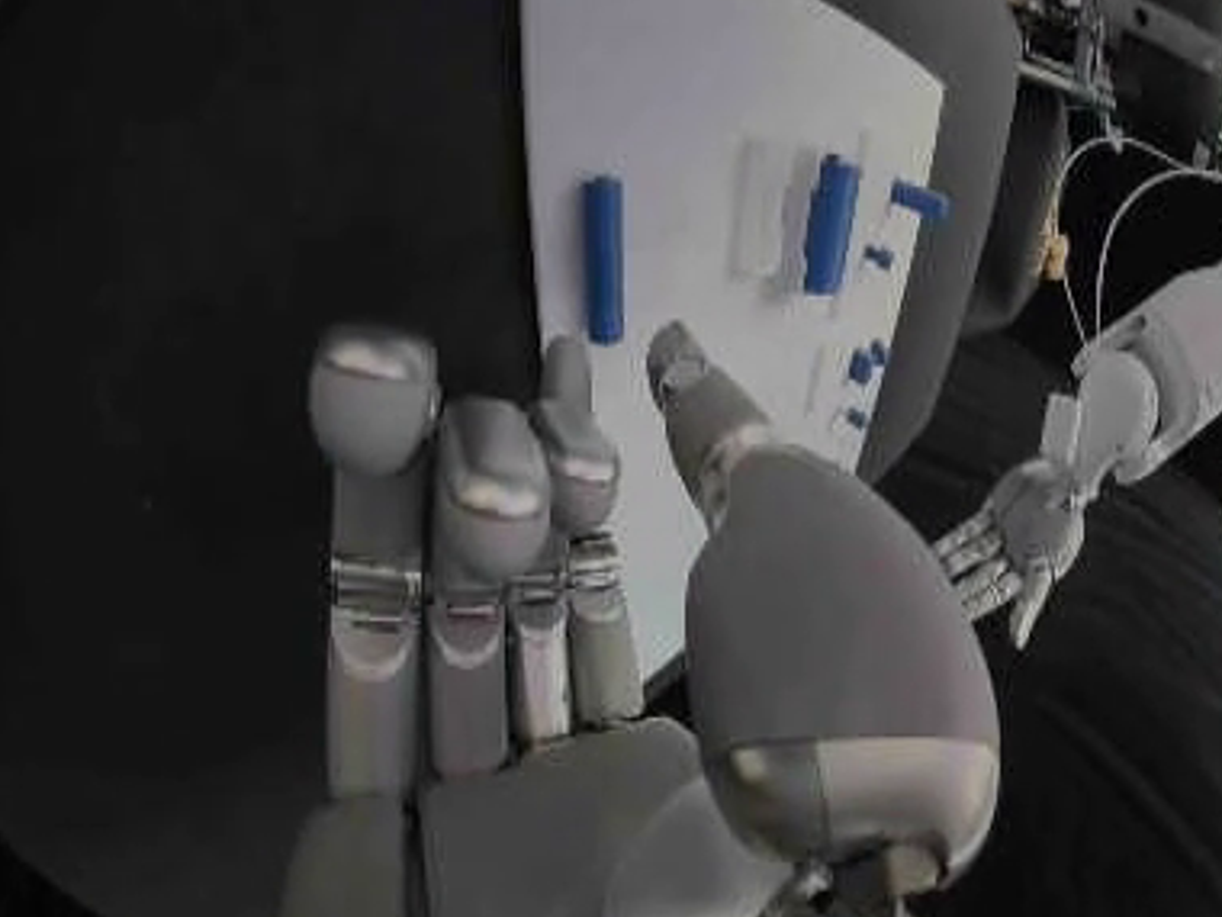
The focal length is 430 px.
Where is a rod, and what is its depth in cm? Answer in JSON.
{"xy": [602, 262], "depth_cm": 14.5}
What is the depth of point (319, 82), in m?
0.08
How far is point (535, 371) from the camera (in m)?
0.17
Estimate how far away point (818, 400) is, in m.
0.33
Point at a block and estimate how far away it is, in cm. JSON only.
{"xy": [831, 223], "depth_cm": 19.7}
